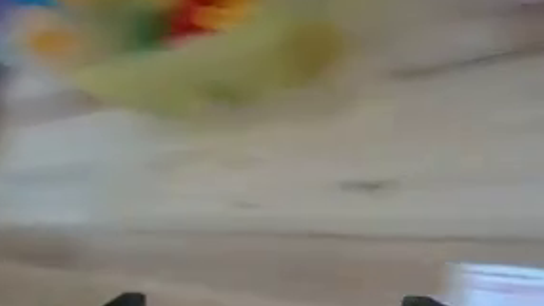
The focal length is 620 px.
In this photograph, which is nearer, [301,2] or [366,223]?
[366,223]

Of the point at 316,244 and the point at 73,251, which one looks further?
the point at 73,251

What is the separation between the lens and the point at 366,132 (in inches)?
11.70

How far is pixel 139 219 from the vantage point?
381 millimetres

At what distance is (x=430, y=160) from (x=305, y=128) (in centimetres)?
7.5

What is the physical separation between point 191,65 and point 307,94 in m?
0.068

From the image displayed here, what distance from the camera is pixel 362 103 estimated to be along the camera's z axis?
0.305 metres

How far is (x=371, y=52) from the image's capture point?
315 mm

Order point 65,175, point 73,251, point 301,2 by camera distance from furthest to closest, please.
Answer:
point 65,175 → point 73,251 → point 301,2

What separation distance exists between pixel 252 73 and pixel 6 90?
0.356 m

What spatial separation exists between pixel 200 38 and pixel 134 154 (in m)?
0.126

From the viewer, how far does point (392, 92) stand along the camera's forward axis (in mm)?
296

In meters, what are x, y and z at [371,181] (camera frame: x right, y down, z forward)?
(0.044, 0.013, 0.283)

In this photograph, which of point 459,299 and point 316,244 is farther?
point 316,244

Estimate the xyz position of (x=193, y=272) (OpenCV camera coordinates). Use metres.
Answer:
(-0.043, 0.066, 0.333)

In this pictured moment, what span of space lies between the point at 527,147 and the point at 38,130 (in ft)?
1.328

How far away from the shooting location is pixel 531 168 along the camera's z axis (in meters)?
0.240

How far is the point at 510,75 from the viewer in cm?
26.2

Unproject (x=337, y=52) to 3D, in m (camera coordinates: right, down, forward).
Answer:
(0.033, -0.051, 0.330)

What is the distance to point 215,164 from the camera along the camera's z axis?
356 millimetres

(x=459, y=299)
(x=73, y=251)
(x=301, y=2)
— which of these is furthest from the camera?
(x=73, y=251)

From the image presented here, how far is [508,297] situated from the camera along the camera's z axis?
20.7 centimetres

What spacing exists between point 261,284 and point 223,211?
0.053m
